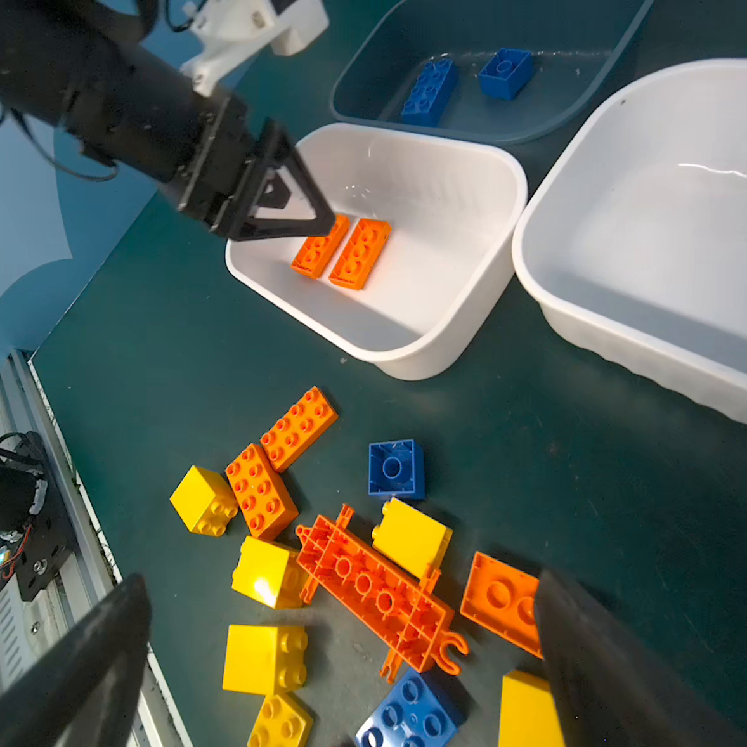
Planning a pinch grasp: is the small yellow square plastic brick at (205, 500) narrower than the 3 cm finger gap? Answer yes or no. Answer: No
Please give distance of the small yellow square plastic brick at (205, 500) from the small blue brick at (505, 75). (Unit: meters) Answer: 0.421 m
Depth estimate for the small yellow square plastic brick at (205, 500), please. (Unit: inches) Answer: The depth is 13.1 in.
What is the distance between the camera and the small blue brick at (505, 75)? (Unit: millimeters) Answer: Depth: 375 mm.
